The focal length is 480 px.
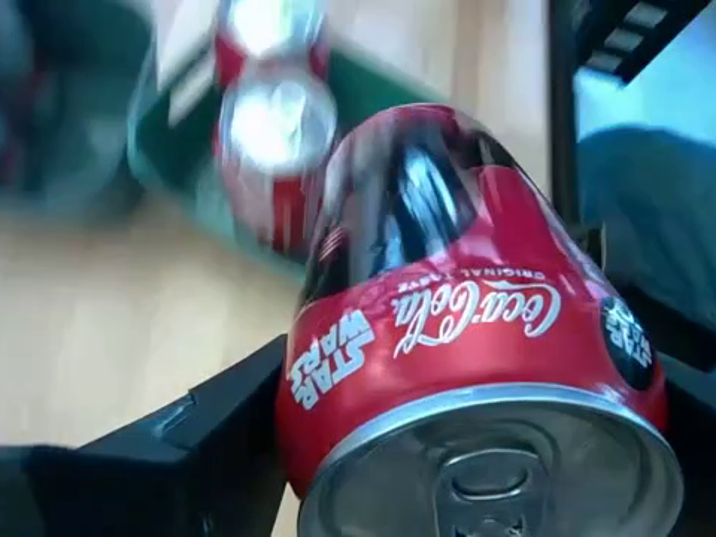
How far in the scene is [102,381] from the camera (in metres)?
0.302

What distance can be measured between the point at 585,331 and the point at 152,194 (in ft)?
1.097

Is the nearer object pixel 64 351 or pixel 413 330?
pixel 413 330

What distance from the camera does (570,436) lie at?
65 mm

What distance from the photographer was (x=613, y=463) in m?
0.068

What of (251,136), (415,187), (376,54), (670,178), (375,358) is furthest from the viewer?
(670,178)

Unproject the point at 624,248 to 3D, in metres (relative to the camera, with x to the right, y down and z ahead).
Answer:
(0.197, -0.015, 0.343)

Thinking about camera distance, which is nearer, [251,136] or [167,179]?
[251,136]

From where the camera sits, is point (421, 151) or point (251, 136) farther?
point (251, 136)

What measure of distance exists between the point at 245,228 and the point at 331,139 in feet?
0.281

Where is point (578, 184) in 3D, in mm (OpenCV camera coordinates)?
(196, -75, 416)

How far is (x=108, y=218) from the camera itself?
1.099 feet

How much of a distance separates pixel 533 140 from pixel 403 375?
0.407m

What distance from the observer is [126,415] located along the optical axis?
11.73 inches

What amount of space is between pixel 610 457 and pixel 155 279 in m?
0.311

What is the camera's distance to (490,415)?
61mm

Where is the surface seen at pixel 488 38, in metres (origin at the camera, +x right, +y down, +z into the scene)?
(0.124, -0.219, 0.450)

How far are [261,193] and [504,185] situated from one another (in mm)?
175

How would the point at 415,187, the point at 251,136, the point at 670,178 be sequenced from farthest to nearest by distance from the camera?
the point at 670,178 > the point at 251,136 > the point at 415,187

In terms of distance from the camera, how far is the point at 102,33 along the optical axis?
33.1 cm

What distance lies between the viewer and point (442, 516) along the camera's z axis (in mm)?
72

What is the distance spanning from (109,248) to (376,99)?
0.674ft

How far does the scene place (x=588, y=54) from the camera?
0.662m
